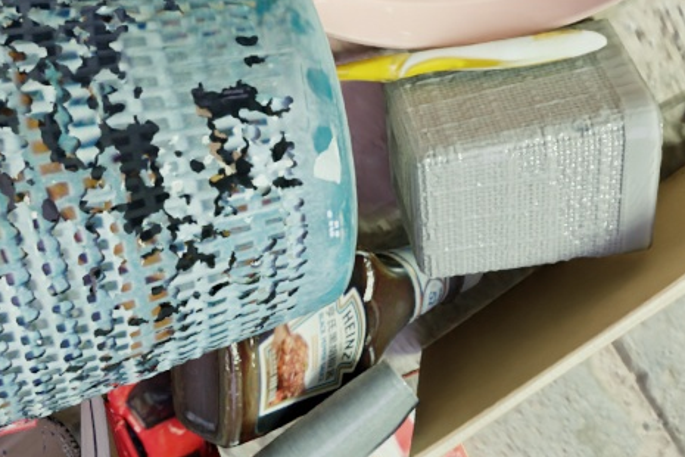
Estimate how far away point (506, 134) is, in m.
0.610
